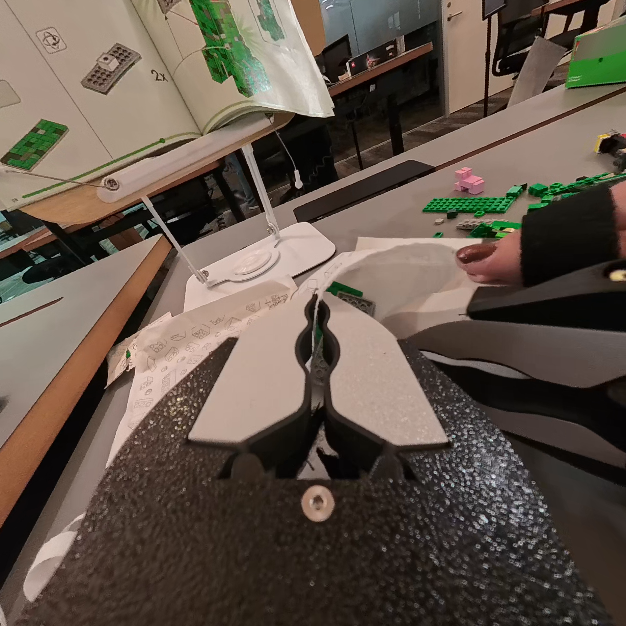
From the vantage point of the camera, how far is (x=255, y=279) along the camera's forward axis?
378 millimetres

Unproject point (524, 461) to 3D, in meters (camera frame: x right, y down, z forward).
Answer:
(0.107, 0.075, 0.137)

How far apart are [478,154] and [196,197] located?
4.987 ft

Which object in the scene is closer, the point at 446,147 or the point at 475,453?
the point at 475,453

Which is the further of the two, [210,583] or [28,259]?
[28,259]

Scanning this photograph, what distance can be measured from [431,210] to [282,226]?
26.2 cm

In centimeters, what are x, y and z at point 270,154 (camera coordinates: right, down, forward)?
(-26.1, -96.4, 166.0)

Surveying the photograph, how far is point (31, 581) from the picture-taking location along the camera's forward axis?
154 mm

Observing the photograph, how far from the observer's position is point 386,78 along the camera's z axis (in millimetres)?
1407

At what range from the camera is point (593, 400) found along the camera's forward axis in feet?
0.308

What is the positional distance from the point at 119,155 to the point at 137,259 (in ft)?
0.895

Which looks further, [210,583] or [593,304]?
[593,304]

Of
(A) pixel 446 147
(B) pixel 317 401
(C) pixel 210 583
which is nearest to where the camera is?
(C) pixel 210 583

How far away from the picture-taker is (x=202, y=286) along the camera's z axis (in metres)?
0.421

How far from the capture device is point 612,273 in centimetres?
6.8

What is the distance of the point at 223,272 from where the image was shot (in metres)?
0.432

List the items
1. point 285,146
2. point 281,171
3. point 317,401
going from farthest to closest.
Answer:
point 281,171 > point 285,146 > point 317,401

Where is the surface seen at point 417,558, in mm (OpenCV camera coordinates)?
(17, 39, 43)

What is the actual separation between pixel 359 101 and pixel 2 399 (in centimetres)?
177.6

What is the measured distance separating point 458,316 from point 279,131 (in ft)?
5.610

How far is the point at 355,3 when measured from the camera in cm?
279.7

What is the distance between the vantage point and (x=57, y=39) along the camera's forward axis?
0.236m

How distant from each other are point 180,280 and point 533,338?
50.1cm
